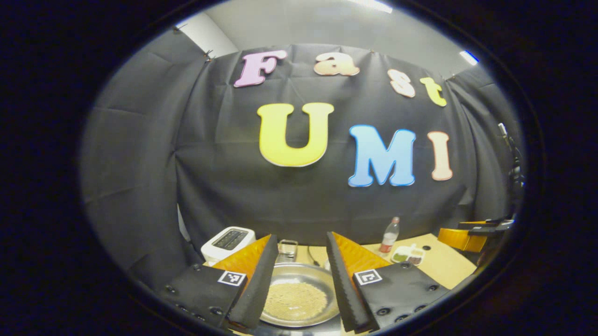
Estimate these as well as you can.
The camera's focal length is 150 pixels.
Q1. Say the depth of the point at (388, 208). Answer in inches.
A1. Estimated at 24.4 inches.

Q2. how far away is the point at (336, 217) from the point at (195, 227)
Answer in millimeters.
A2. It's about 874 millimeters.

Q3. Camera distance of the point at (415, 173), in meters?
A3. 0.593 meters or so.

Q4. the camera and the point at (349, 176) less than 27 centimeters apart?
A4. No.

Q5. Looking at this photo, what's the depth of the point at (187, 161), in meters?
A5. It's about 0.695 meters away.

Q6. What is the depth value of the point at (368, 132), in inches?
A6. Approximately 24.9 inches.

